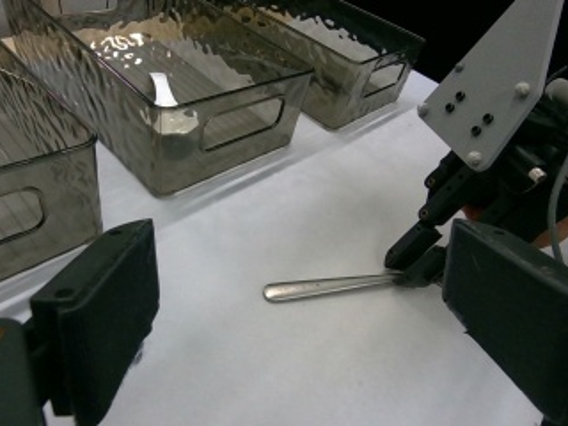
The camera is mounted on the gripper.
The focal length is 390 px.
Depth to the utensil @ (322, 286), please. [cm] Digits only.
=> 25.8
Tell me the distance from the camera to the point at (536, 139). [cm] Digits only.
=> 18.8
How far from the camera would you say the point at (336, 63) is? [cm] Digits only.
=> 36.6
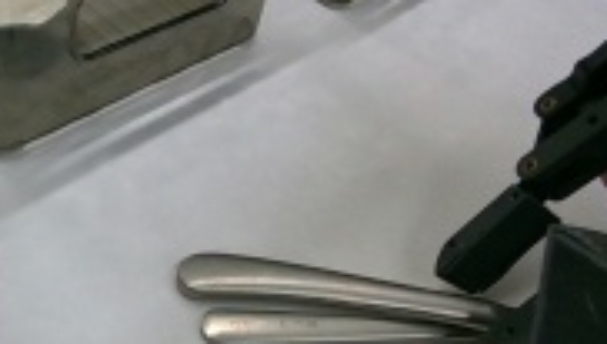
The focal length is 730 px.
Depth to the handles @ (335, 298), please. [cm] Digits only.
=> 24.9
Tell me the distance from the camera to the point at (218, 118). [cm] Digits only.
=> 30.4
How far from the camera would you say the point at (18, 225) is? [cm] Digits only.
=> 23.6
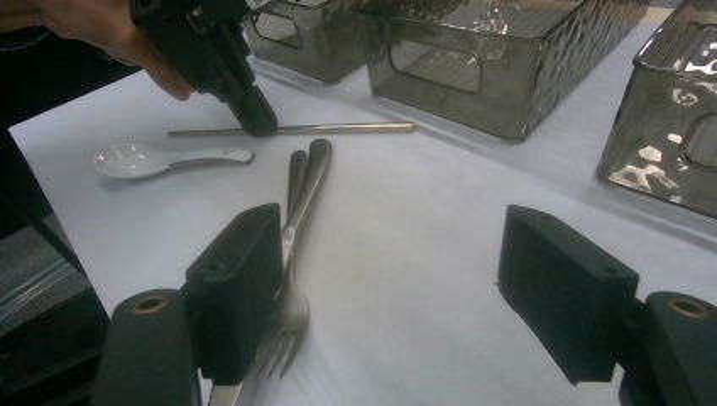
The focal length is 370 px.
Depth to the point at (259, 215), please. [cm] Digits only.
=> 9.2
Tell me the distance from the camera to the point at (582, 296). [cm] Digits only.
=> 7.0
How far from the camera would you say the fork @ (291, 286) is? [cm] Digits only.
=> 21.0
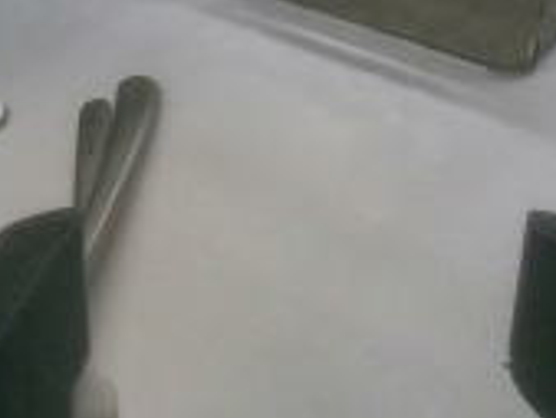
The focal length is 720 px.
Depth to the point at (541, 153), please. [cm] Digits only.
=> 24.6
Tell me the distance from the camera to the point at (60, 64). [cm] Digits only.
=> 32.2
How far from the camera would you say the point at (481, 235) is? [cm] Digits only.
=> 22.5
